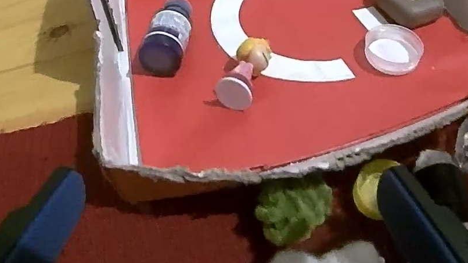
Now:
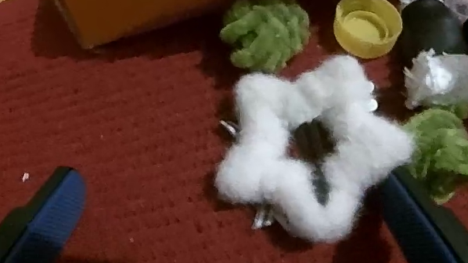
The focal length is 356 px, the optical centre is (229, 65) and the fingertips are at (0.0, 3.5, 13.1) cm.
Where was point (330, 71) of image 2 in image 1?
[349, 255]
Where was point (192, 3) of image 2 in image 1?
[231, 185]
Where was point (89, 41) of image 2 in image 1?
[133, 199]
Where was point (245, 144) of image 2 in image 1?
out of view
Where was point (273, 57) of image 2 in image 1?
[301, 236]
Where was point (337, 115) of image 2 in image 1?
out of view
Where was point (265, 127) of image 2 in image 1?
out of view
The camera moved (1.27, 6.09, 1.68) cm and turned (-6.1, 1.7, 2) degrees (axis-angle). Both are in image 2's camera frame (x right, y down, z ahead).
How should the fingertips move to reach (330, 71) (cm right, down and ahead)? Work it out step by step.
In image 1: (349, 255)
Lens distortion: too large to triangulate
Depth ≈ 12.2 cm
Right of the camera = (x - centre x) · depth / focal length = (330 - 229) · 12.2 / 356 = 3.5 cm
Down from the camera = (y - centre y) · depth / focal length = (71 - 65) · 12.2 / 356 = 0.2 cm
Offset = (right, down, depth) - fingertips = (3.5, 0.2, 12.2) - (0.0, 3.5, 13.1) = (3.5, -3.3, -0.9) cm
Between the fingers? no
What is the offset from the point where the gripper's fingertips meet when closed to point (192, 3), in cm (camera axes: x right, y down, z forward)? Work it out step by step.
In image 1: (231, 185)
Lens distortion: small
Corrected for the turn = (231, 185) rotated by (6.1, -1.7, -2) degrees = (224, 144)
Shift in y = 144 - 3 = 141 px
Pixels from centre = 144 - 65 = 79 px
Depth = (focal length · move down - pixels from centre · move ahead) / shift = (356 · 6.09 - 79 · 1.68) / 141 = (2168.04 - 132.72) / 141 = 2035.32 / 141 = 14.4 cm
Right of the camera = (x - centre x) · depth / focal length = (192 - 229) · 14.4 / 356 = -1.5 cm
Down from the camera = (y - centre y) · depth / focal length = (3 - 65) · 14.4 / 356 = -2.5 cm
Offset = (right, down, depth) - fingertips = (-1.5, -2.5, 14.4) - (0.0, 3.5, 13.1) = (-1.5, -6.0, 1.3) cm
Between the fingers? no
